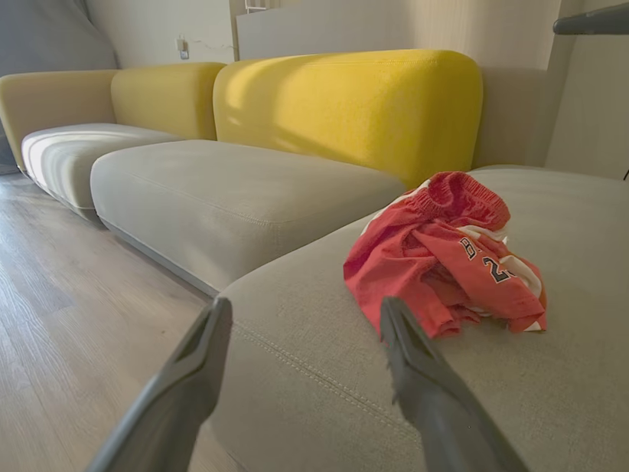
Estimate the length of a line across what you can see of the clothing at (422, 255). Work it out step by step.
Real size ≈ 17.8 cm
Endpoints: (345, 260), (508, 250)
Size in the image = √((508 − 345)² + (260 − 250)²) = 163 px
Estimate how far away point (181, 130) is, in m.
1.894
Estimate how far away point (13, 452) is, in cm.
67.9
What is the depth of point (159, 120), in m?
2.033
